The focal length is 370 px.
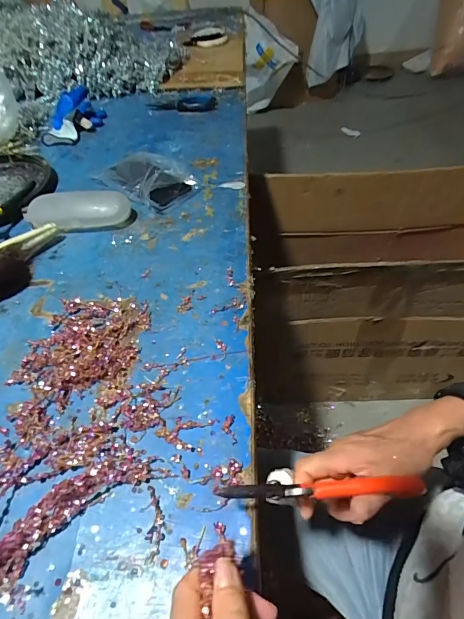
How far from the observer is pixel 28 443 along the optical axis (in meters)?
0.370

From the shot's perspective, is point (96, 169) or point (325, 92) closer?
point (96, 169)

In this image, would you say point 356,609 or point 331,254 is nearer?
point 356,609

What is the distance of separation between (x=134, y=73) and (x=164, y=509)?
3.426ft

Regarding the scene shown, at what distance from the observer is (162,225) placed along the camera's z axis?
0.589 meters

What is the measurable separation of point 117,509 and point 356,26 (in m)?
2.283

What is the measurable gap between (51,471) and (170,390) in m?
0.132

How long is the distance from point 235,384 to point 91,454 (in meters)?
0.157

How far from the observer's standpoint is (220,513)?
12.63 inches

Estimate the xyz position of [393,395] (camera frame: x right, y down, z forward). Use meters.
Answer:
(0.466, 0.248, 1.069)

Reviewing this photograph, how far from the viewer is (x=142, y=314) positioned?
469 millimetres

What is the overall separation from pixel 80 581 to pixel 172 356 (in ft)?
0.709

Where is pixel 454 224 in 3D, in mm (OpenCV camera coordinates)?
(604, -231, 1008)

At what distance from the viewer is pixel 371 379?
102.3 centimetres

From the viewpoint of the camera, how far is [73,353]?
0.426 meters

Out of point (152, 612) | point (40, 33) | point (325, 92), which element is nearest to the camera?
point (152, 612)

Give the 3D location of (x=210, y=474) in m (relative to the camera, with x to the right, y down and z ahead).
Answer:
(-0.020, 0.151, 0.339)

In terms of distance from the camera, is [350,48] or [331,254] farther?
[350,48]

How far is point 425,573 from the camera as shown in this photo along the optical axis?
0.324 metres

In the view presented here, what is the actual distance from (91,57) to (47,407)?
924 millimetres

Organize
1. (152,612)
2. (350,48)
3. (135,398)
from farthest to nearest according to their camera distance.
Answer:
(350,48), (135,398), (152,612)

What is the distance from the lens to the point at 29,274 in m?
0.531

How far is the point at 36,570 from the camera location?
0.304 m
